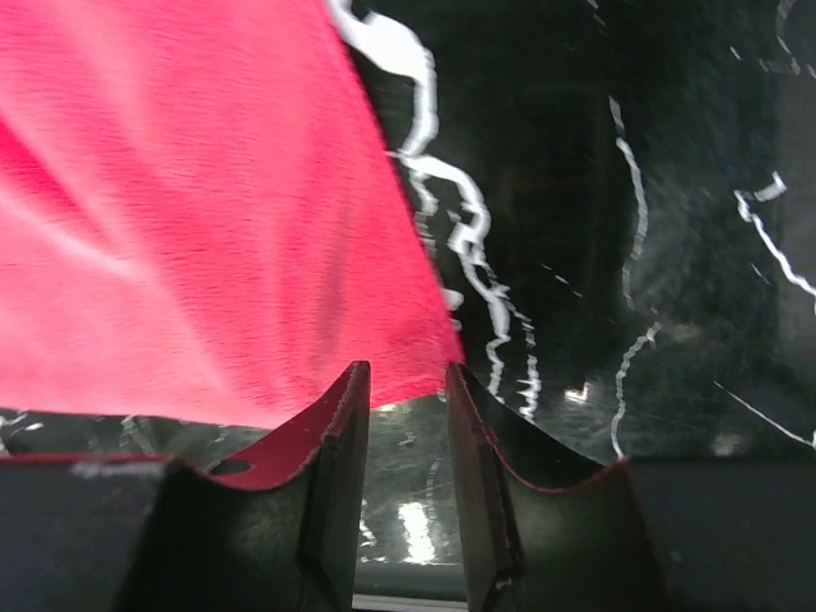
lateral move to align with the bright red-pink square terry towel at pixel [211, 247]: left by 6cm
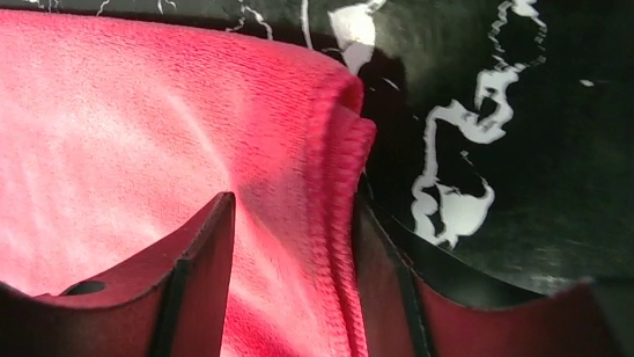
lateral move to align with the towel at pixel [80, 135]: left by 9cm
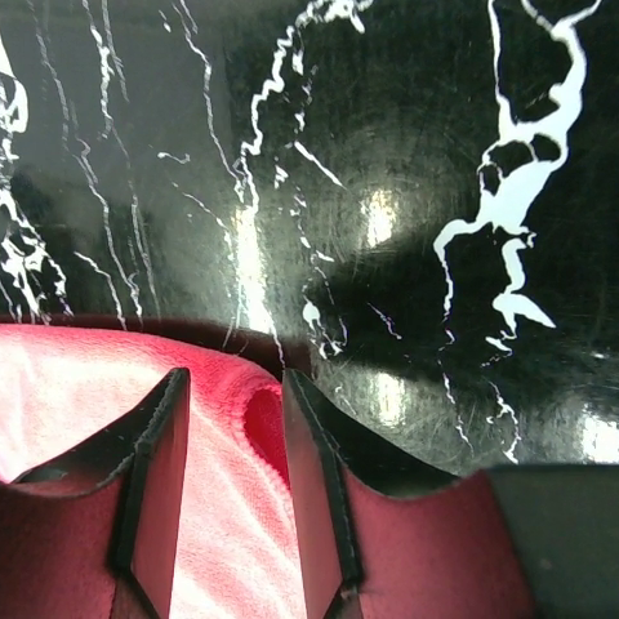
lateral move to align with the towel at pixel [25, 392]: left by 11cm
